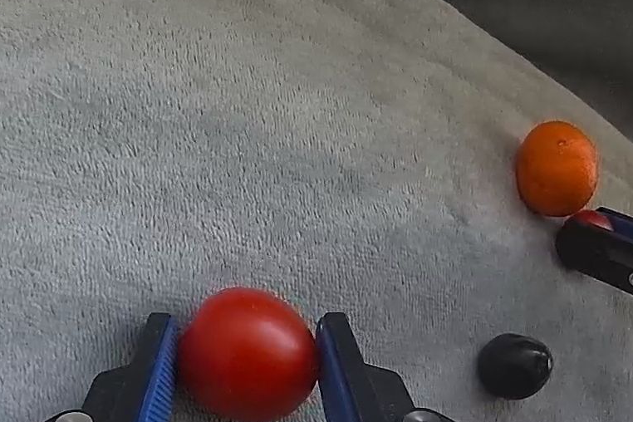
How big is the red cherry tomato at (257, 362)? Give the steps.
True span ≈ 3.0 cm
Edge pixels: (193, 321), (307, 395)
Span in pixels = √((307 - 193)² + (395 - 321)²) = 136 px
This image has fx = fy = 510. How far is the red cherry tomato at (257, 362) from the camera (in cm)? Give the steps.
Depth = focal length × true span / span in pixels = 510 × 3.0 / 136 = 11.2 cm
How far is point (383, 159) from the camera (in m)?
0.161
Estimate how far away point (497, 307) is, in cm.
15.6
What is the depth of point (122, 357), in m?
0.115
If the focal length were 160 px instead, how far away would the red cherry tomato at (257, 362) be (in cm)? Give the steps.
Depth = focal length × true span / span in pixels = 160 × 3.0 / 136 = 3.5 cm
